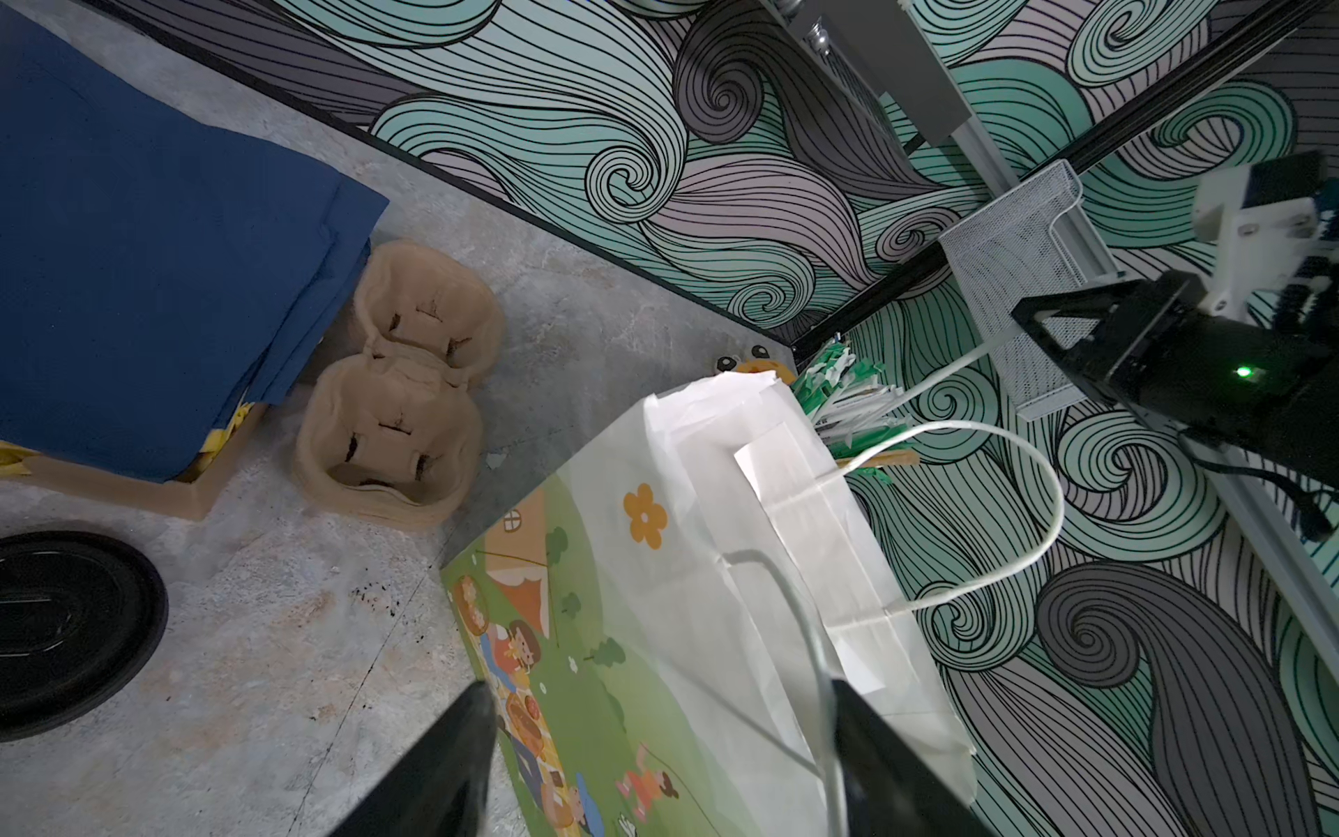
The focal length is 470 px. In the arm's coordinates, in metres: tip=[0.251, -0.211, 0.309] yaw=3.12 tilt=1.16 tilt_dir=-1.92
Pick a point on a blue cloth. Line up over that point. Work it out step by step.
Blue cloth: at (183, 239)
Going straight down, the gripper lands at: (368, 746)
Error right in the image ~ -0.190 m
Error up in the image ~ 0.250 m
Image right, in the arm's axes = (cos(yaw), sin(yaw)) = (cos(3.12), sin(3.12)) = (-1.000, 0.022)
Image up, in the arm's axes = (-sin(yaw), cos(yaw)) = (-0.022, -1.000)
Move = error right * image right + error up * image up = -0.190 * (-1.000, 0.022) + 0.250 * (-0.022, -1.000) = (0.184, -0.254) m
New position = tip + move = (0.251, -0.211) + (0.184, -0.254) = (0.435, -0.465) m
Length of the move = sqrt(0.184**2 + (-0.254)**2) = 0.314 m
Lined up to begin with (within 0.02 m)? 0.314 >= 0.02, so no
